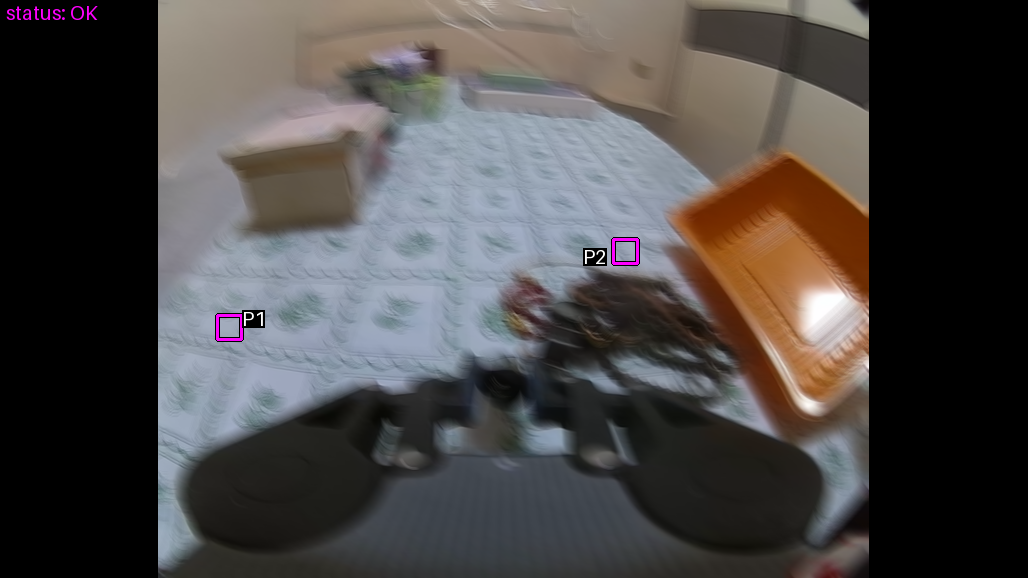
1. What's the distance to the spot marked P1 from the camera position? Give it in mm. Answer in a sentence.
The image puts the spot marked P1 at a depth of 214 mm.
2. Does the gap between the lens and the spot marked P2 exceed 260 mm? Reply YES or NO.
YES
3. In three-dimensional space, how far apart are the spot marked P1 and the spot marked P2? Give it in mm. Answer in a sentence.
The spot marked P2 lies at a distance from the spot marked P1 of about 403 mm.
